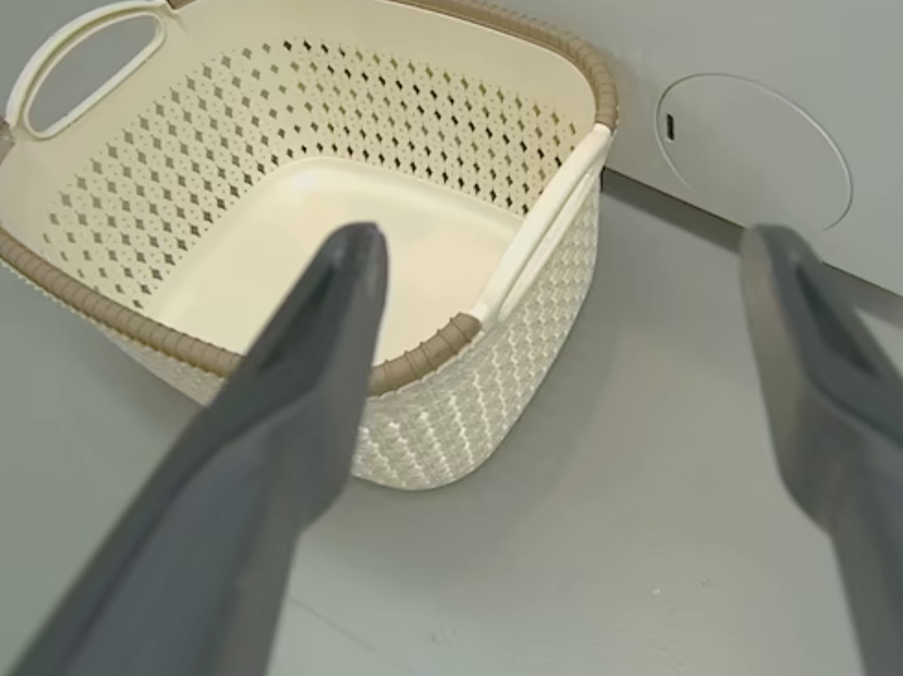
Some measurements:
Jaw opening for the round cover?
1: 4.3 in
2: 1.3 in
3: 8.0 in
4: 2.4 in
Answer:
1: 4.3 in
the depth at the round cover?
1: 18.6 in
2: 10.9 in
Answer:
1: 18.6 in
